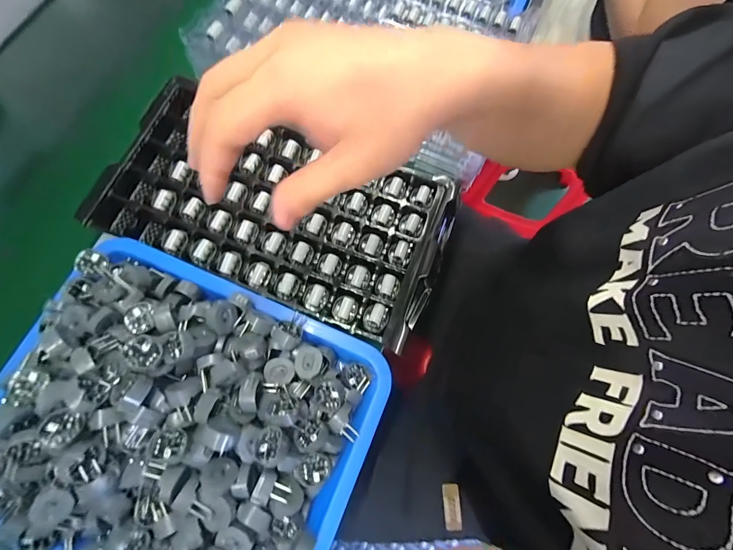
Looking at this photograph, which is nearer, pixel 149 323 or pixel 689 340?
pixel 689 340

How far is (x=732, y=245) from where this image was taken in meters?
0.188

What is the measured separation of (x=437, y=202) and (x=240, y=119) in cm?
26.6

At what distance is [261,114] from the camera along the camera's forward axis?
167mm

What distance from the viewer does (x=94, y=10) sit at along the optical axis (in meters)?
1.061

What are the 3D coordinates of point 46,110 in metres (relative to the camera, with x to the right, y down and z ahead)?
(-0.981, -0.505, 1.075)

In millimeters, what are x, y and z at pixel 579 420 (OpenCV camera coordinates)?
(142, 97, 233)

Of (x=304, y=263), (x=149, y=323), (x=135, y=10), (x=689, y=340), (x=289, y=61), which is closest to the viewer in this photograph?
(x=289, y=61)

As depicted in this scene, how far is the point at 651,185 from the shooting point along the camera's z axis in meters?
0.253

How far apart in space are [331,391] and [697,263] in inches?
10.85

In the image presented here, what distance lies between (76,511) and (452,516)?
379mm

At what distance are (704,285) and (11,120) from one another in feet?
5.012

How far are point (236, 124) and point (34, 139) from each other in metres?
1.330

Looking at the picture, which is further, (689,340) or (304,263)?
(304,263)

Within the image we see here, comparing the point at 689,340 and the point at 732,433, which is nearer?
the point at 732,433

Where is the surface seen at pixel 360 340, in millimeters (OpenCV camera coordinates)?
(-6, 64, 345)

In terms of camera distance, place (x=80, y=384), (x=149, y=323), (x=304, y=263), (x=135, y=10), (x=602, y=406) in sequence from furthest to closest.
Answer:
(x=135, y=10)
(x=304, y=263)
(x=149, y=323)
(x=80, y=384)
(x=602, y=406)

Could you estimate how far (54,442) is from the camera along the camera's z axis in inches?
10.22

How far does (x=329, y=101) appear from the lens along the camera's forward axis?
163 millimetres

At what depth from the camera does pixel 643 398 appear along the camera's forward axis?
214 millimetres

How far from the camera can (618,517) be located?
0.622 feet

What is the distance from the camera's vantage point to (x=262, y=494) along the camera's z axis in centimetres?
28.5

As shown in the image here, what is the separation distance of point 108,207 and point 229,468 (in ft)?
0.960
